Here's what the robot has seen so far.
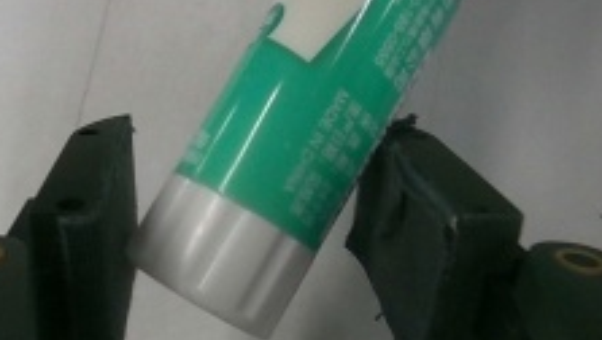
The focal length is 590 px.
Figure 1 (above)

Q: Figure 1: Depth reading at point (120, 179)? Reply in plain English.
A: It's roughly 88 mm from the lens.
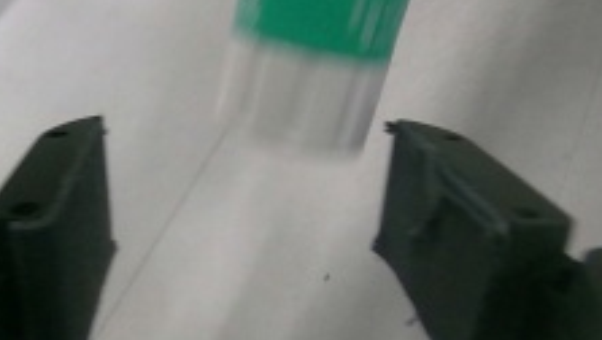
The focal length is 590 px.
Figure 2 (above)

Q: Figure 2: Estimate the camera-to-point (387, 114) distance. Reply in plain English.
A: Around 182 mm.
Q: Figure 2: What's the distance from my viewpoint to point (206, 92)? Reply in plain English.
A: 188 mm.
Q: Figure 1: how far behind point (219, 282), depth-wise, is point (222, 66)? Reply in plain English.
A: Point (222, 66) is 75 mm farther back.
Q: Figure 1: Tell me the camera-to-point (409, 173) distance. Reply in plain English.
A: It's about 86 mm away.
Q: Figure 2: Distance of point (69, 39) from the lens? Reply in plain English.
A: Looks like 204 mm.
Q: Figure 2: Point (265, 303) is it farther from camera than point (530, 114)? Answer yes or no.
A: No
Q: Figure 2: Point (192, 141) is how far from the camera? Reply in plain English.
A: Close to 178 mm.
